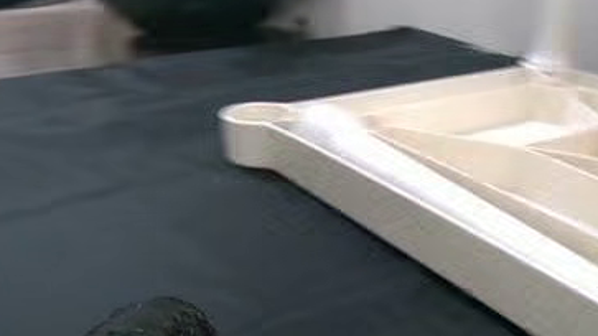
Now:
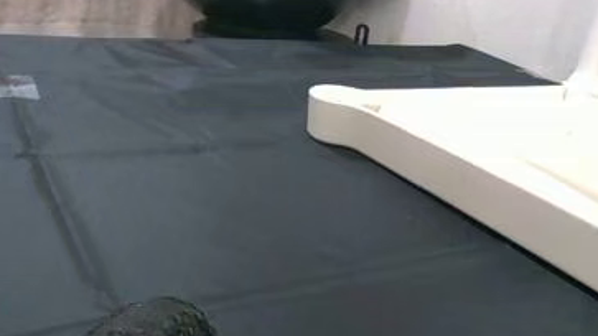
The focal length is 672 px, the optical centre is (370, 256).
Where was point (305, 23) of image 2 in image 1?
[244, 24]
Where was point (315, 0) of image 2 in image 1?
[248, 0]
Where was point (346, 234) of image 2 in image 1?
[258, 279]
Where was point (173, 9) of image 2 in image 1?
[107, 27]
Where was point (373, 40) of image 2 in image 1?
[314, 33]
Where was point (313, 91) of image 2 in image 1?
[224, 113]
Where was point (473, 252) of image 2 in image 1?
[398, 281]
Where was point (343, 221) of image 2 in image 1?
[256, 263]
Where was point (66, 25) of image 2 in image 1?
out of view
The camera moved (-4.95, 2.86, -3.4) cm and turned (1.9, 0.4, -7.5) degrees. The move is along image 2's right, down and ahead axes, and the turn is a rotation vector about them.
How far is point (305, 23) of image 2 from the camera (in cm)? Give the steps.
Match in image 1: (244, 24)
Lens distortion: small
With the camera's turn undone = (244, 24) rotated by (-1.9, -0.4, 7.5) degrees = (270, 34)
Parallax in x = 270 − 305 = -35 px
Pixels from centre = 270 − 370 = -100 px
Depth = (focal length × move right − pixels from centre × move ahead) ÷ parallax = (672 × (-4.95) − (-100) × (-3.4)) ÷ (-35) = (-3326.4 − 340) ÷ (-35) = -3666.4 ÷ (-35) = 104.8 cm
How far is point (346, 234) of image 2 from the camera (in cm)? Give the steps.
Match in image 1: (258, 279)
Lens distortion: small
With the camera's turn undone = (258, 279) rotated by (-1.9, -0.4, 7.5) degrees = (250, 286)
Parallax in x = 250 − 346 = -96 px
Pixels from centre = 250 − 370 = -120 px
Depth = (focal length × move right − pixels from centre × move ahead) ÷ parallax = (672 × (-4.95) − (-120) × (-3.4)) ÷ (-96) = (-3326.4 − 408) ÷ (-96) = -3734.4 ÷ (-96) = 38.9 cm
